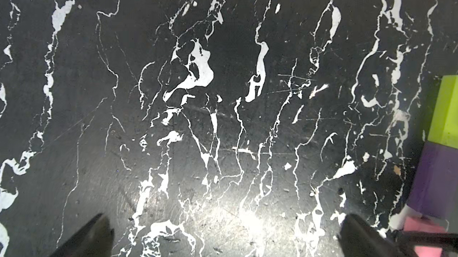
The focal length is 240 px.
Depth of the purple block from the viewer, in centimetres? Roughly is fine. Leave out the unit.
22
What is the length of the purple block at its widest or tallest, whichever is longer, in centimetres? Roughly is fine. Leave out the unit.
6
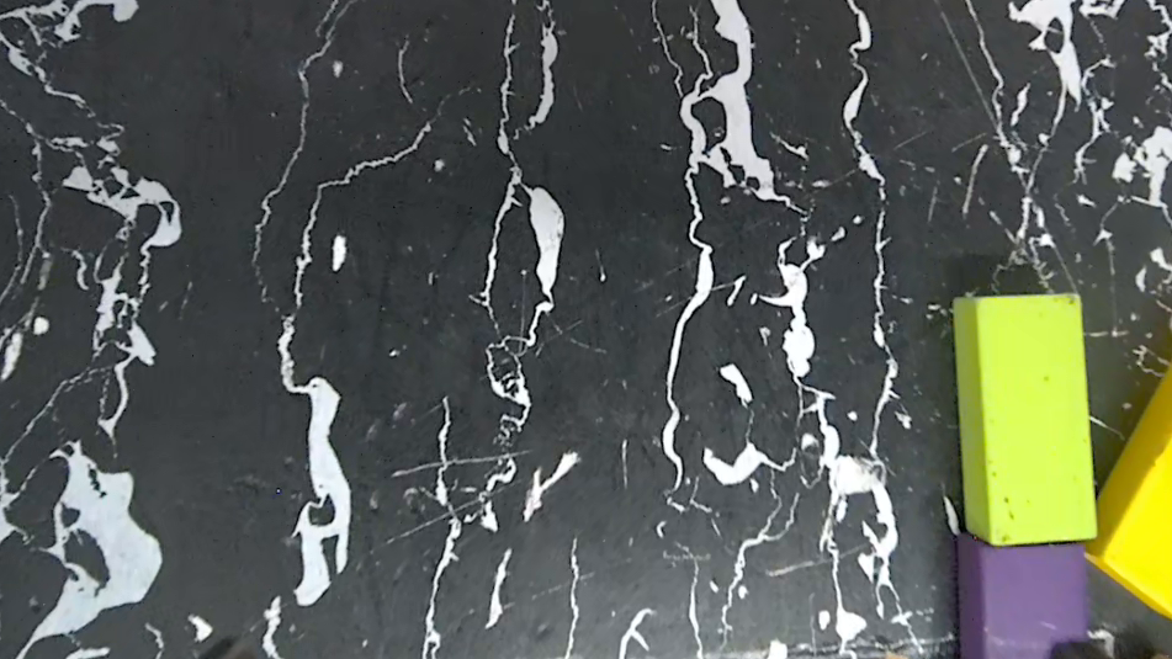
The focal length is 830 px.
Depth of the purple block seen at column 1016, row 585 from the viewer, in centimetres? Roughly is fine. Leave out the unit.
21
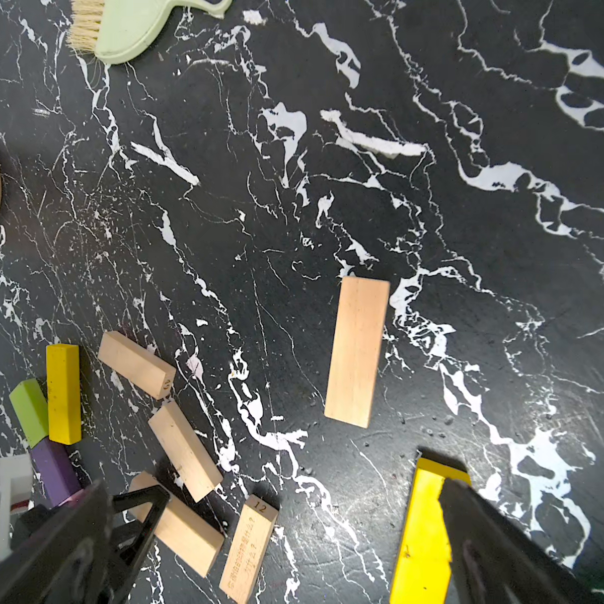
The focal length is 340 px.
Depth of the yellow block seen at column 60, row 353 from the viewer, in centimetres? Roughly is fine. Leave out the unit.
33
